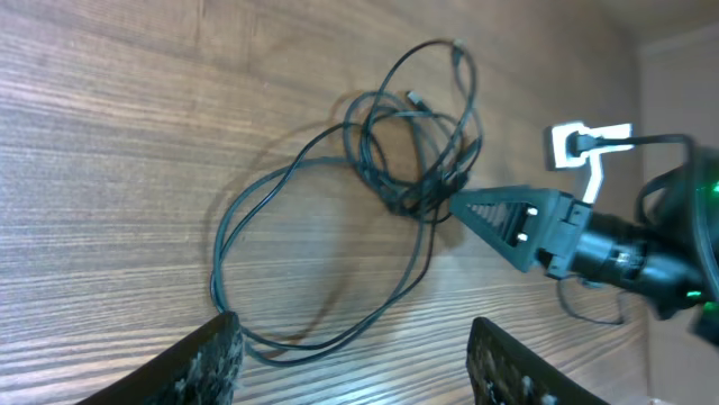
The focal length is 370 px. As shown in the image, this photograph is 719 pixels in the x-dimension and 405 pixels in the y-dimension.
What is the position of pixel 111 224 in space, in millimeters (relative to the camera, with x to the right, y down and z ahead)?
(-143, 12, 208)

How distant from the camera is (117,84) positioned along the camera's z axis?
213mm

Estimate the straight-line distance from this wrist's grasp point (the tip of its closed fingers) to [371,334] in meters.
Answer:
0.240

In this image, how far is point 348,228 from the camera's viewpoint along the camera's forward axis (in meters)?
0.311

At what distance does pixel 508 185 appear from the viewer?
46.6cm

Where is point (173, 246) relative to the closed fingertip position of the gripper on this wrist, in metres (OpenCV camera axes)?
(-0.116, -0.007, 0.132)

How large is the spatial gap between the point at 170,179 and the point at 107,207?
0.123 ft

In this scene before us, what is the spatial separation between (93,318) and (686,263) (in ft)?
1.318

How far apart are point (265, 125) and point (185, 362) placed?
0.224 metres

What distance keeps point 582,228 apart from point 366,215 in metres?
0.169

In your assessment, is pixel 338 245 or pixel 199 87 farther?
pixel 338 245

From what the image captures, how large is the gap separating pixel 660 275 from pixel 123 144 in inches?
15.15

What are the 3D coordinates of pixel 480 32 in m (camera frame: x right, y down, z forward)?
(0.147, -0.210, 0.445)

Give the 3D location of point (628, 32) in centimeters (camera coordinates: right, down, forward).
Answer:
(58.2, -37.2, 78.2)

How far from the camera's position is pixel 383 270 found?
332mm

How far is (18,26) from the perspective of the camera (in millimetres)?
188

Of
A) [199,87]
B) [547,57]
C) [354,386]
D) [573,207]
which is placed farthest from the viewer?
[547,57]

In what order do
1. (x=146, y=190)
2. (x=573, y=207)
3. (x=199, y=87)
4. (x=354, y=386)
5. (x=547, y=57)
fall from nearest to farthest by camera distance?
(x=146, y=190) < (x=199, y=87) < (x=573, y=207) < (x=354, y=386) < (x=547, y=57)

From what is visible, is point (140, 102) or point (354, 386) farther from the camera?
point (354, 386)

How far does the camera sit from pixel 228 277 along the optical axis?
247 mm

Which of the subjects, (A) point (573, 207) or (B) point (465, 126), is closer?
(A) point (573, 207)

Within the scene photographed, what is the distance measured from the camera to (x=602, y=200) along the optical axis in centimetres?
65.6

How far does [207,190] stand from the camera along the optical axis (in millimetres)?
241

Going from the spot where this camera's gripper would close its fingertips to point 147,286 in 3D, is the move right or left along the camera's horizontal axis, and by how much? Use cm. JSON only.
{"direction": "left", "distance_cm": 12.7}

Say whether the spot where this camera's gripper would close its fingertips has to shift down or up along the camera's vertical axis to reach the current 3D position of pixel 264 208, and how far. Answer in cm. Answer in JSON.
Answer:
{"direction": "up", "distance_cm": 3.0}

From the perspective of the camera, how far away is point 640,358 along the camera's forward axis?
75.0 cm

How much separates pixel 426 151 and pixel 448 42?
13.5cm
